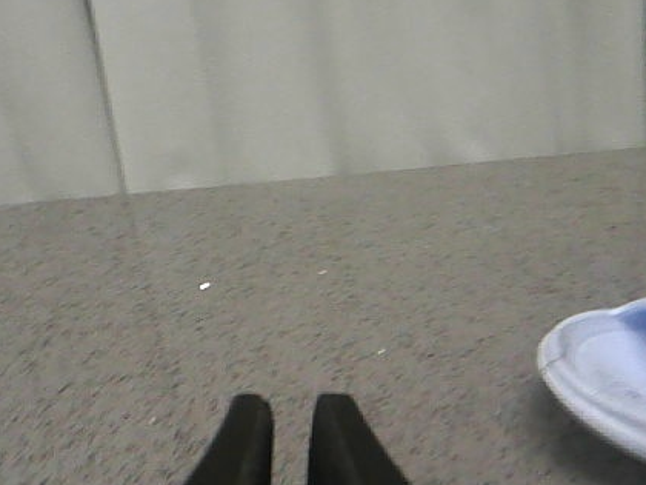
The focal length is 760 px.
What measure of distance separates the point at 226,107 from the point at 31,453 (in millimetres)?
351

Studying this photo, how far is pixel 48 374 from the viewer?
0.38 metres

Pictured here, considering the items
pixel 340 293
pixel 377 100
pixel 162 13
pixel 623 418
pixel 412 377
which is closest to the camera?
pixel 623 418

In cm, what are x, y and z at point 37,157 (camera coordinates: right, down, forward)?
(-23.4, -6.9, 61.3)

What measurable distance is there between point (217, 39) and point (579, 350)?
15.24 inches

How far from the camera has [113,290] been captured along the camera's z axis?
0.47 metres

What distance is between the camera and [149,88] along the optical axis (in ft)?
1.96

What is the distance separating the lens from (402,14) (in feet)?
1.94

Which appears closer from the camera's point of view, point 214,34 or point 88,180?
point 214,34

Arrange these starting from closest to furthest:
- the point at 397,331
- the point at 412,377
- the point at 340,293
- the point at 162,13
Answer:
the point at 412,377 → the point at 397,331 → the point at 340,293 → the point at 162,13

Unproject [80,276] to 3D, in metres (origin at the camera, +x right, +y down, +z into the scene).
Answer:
(-0.158, 0.022, 0.489)

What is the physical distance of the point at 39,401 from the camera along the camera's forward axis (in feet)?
1.18

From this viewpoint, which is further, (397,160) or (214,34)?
(397,160)

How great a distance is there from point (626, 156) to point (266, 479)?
23.24 inches

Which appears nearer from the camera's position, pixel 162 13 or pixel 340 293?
pixel 340 293

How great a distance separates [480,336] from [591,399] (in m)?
0.11

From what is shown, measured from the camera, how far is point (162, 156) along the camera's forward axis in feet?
2.04

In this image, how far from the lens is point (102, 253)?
521 millimetres

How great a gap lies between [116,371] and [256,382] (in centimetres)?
7.4

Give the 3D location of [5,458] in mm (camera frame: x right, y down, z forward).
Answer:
(-136, 92, 322)

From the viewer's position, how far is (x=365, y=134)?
628 mm

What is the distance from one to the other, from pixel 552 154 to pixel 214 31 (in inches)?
11.60

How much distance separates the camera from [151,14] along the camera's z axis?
1.885 ft
